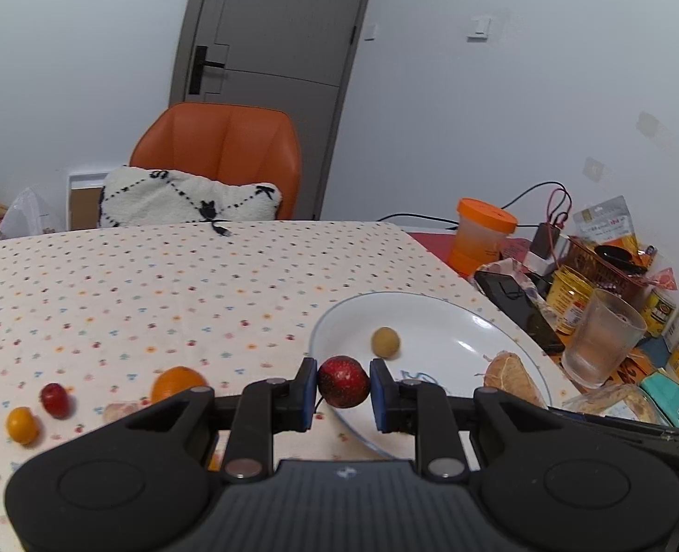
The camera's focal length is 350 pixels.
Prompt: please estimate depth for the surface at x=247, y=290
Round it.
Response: 37 centimetres

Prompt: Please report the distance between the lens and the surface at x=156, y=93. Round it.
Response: 127 centimetres

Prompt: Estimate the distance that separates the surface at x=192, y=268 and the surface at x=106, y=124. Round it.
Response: 141 centimetres

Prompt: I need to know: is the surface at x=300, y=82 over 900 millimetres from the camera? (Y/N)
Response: Y

